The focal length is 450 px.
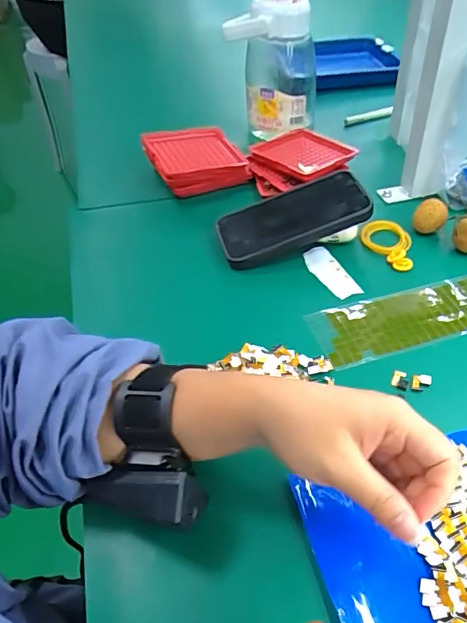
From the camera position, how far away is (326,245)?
0.509 meters

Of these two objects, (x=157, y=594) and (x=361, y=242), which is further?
(x=361, y=242)

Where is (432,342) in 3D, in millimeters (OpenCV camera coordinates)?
(181, 28, 390)

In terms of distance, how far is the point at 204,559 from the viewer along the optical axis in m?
0.269

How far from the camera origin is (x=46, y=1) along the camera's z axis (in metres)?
1.637

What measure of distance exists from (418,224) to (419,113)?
11.5 centimetres

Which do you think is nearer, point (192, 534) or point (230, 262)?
point (192, 534)

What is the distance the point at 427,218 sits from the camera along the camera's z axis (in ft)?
1.653

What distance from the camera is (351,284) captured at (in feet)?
1.545

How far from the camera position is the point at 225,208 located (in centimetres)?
56.1

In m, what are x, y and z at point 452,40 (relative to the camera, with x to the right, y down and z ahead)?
(0.207, -0.244, 0.458)

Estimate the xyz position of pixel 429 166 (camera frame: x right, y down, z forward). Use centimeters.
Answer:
(23.2, -16.4, 54.9)

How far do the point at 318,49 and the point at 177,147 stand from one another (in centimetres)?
43.5

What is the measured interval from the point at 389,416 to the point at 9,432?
0.219m

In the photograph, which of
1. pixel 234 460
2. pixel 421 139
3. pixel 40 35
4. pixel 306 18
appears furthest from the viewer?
pixel 40 35

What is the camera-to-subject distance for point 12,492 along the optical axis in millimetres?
291

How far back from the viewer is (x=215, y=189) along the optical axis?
58.7 cm

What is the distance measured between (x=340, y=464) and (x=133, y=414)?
0.125 metres

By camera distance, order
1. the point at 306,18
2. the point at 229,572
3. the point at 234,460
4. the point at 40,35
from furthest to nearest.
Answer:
the point at 40,35, the point at 306,18, the point at 234,460, the point at 229,572

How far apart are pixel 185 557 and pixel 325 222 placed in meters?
0.343

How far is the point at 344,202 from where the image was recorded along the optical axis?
1.575 ft

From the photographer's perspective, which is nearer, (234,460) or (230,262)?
(234,460)

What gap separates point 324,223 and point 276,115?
9.83 inches
